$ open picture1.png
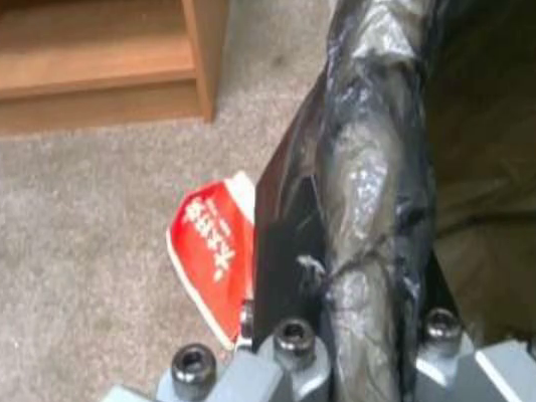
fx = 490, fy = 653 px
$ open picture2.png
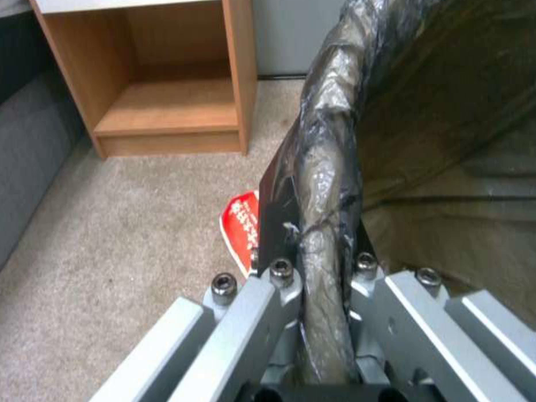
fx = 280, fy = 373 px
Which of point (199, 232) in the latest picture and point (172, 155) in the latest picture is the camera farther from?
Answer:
point (172, 155) in the latest picture
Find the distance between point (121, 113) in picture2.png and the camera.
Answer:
27.8 inches
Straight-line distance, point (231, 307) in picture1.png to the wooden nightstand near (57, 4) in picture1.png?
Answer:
21.6 inches
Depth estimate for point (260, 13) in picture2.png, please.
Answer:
32.1 inches
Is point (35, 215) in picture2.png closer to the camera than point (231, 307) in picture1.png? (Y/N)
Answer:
N
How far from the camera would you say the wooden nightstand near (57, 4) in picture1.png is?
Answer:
31.5 inches
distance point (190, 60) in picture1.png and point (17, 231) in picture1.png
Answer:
10.9 inches
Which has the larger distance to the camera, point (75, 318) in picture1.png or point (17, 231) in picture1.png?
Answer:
point (17, 231) in picture1.png
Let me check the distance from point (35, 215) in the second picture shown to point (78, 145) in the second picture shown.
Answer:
7.7 inches
